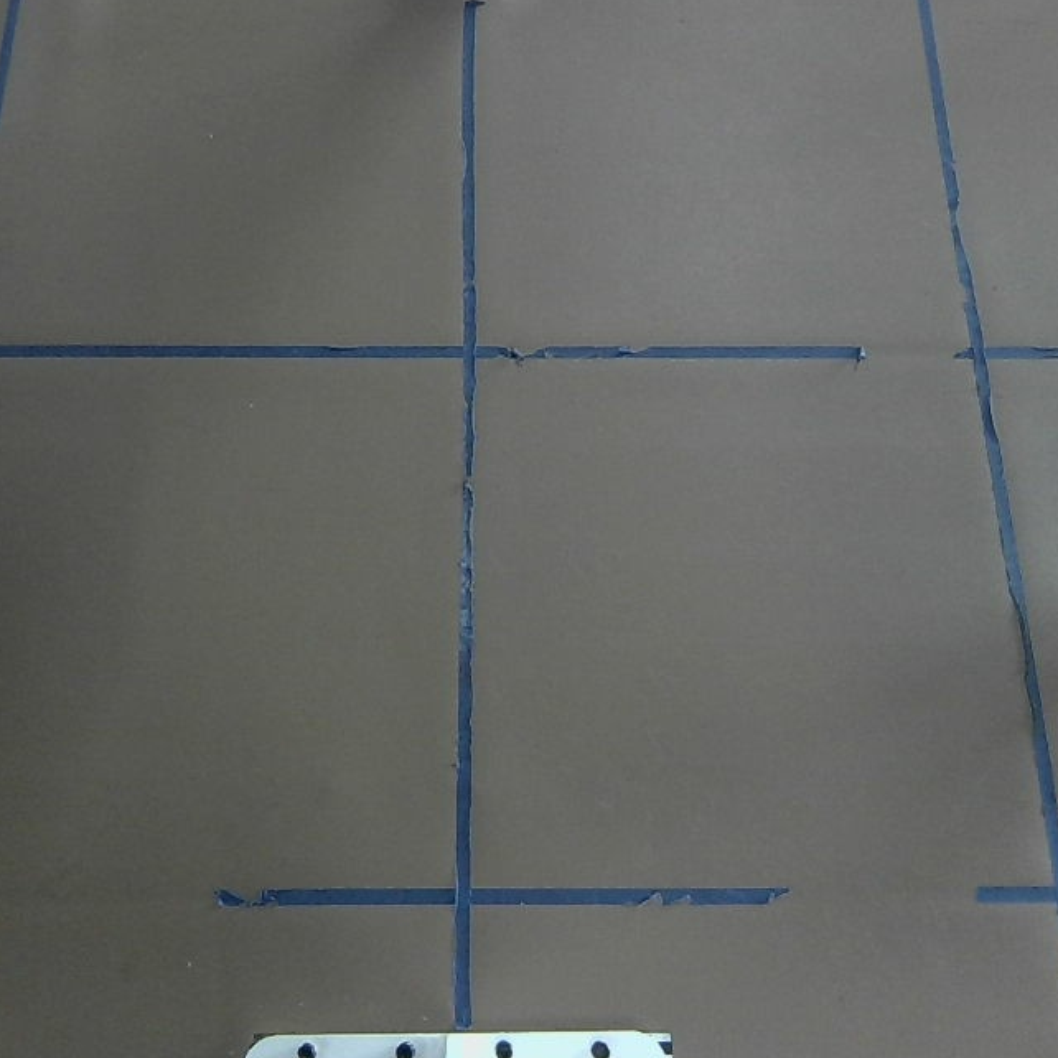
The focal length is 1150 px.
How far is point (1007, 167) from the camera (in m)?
0.968
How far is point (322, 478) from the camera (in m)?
0.859
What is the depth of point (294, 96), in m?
0.984
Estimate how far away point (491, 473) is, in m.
0.863
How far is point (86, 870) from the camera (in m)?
0.760
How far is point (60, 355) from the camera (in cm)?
89.3
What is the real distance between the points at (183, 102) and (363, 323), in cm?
26.6
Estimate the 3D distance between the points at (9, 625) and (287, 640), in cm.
19.9
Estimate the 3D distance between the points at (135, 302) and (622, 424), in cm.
39.5
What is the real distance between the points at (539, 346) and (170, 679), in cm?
36.9
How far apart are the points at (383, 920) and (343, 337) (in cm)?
42.9
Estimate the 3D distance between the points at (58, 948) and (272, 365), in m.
0.434
